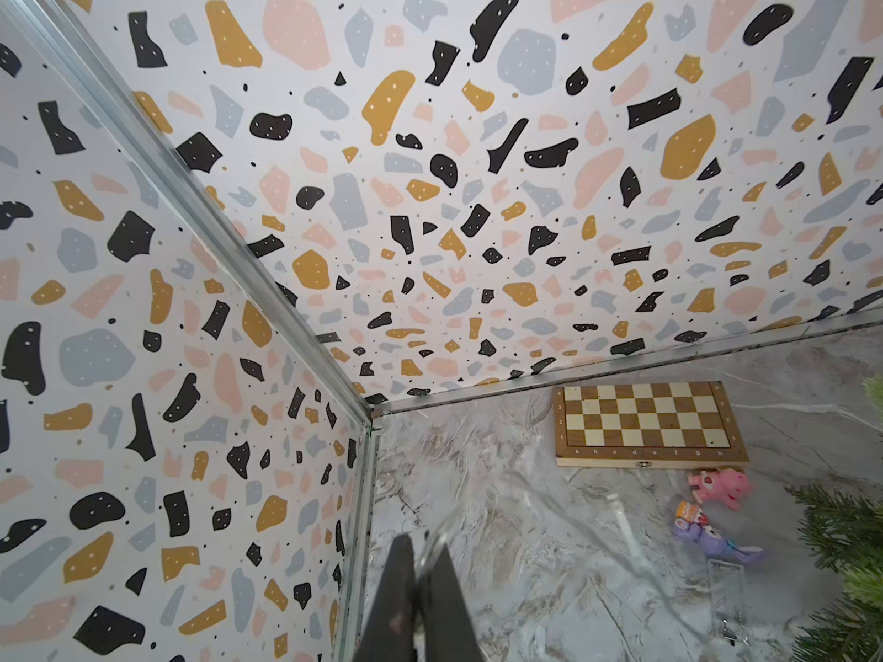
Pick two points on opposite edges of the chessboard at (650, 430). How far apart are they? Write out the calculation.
Real size: about 12.3 cm
Opposite edges: (650, 383), (651, 467)
Size in the image = sqrt((651 - 650)^2 + (467 - 383)^2) = 84 px
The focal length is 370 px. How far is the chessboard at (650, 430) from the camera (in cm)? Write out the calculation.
Distance = focal length * real size / size in the image = 370 * 12.3 / 84 = 54.2 cm
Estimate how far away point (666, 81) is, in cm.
38.4
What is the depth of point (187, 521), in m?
0.420
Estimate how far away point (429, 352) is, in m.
0.658
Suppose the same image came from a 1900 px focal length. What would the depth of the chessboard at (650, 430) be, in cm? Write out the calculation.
Distance = focal length * real size / size in the image = 1900 * 12.3 / 84 = 278.2 cm
